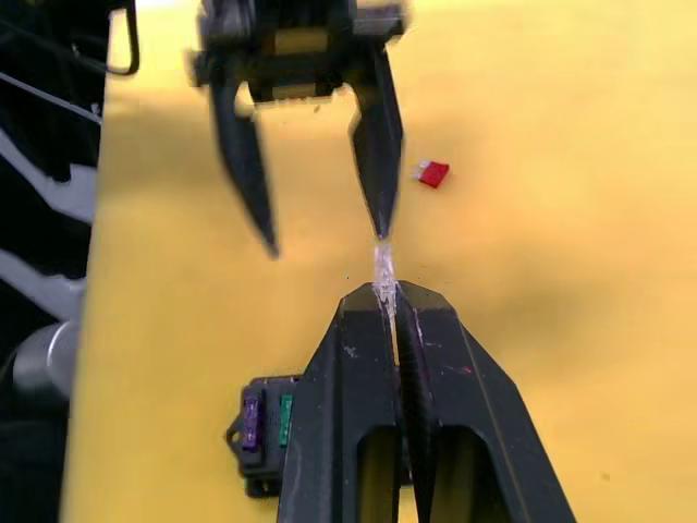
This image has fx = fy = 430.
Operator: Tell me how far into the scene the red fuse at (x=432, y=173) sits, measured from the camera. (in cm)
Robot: about 25.1 cm
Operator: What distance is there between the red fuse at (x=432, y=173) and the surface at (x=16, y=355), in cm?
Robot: about 41.1 cm
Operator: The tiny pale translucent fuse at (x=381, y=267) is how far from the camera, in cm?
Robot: about 10.0 cm
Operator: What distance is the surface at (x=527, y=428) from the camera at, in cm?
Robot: about 6.2 cm
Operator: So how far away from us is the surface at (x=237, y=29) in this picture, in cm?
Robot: about 14.4 cm
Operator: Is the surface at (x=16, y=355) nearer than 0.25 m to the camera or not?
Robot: nope
